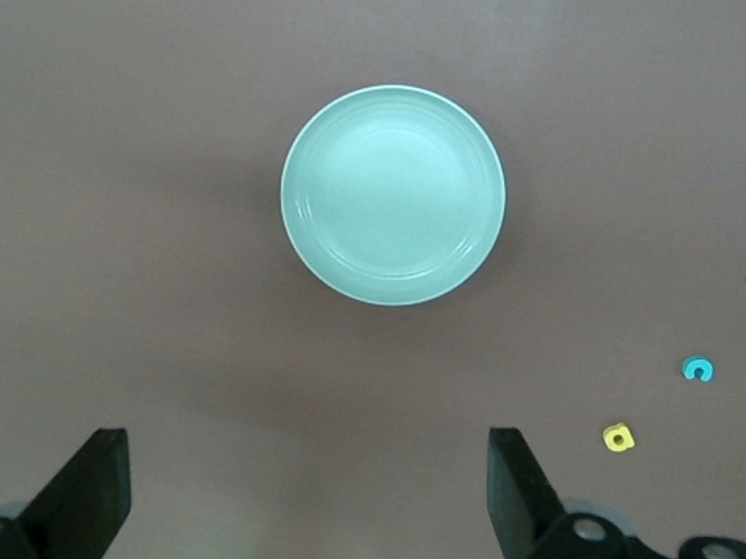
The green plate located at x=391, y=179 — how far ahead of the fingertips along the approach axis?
15.4 inches.
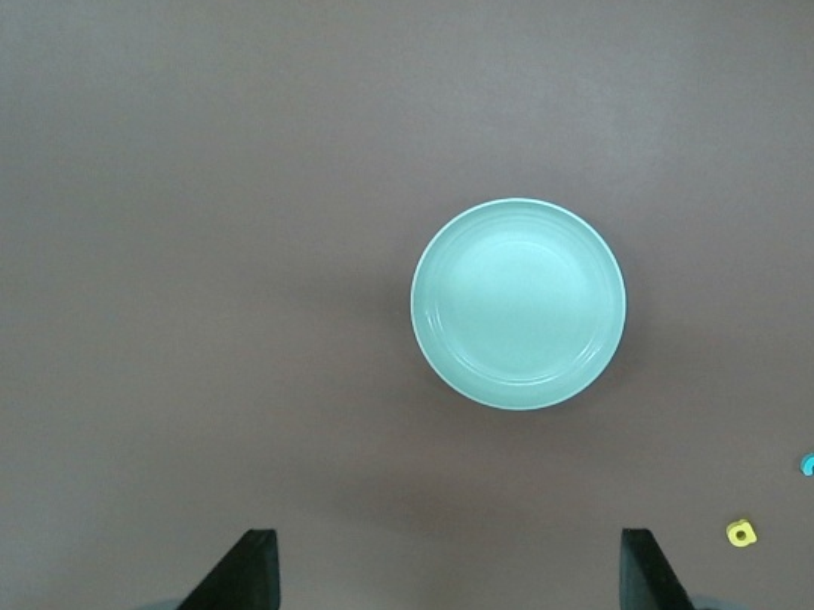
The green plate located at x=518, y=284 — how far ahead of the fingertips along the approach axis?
15.4 inches.
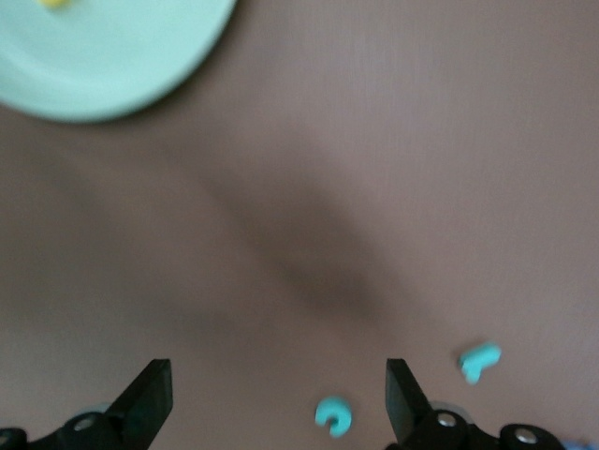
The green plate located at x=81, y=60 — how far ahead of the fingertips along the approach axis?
2.0 inches.
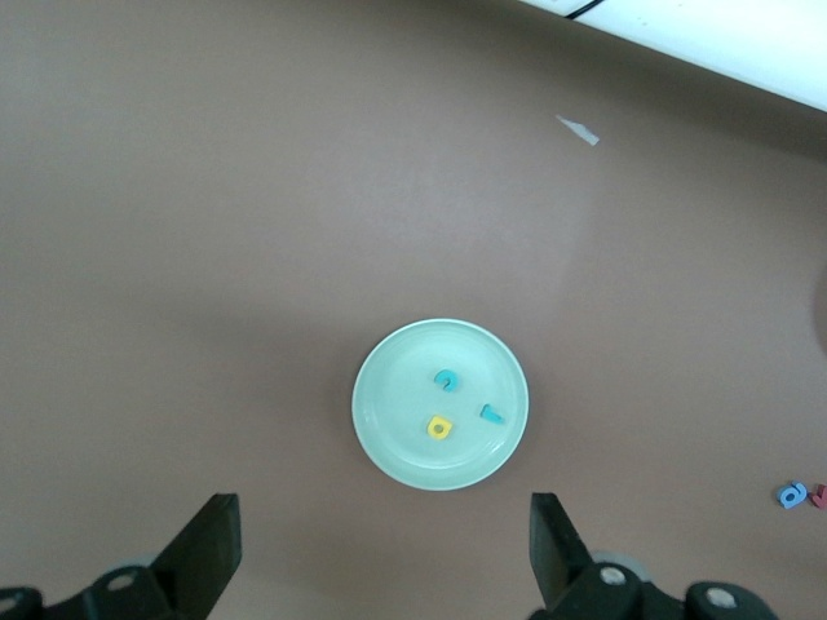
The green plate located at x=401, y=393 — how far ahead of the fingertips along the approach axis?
16.0 inches.
